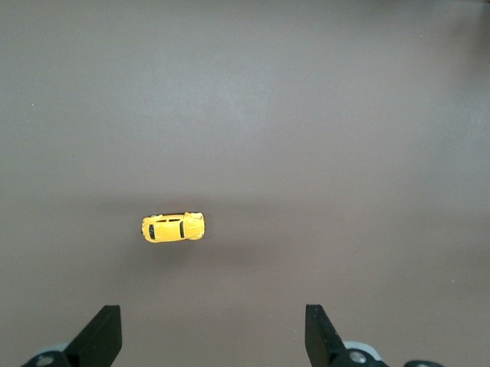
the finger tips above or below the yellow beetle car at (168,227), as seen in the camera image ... below
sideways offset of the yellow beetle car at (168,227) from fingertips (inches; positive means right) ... -4
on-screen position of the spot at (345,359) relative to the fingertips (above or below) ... below
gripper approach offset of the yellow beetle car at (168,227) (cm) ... 35
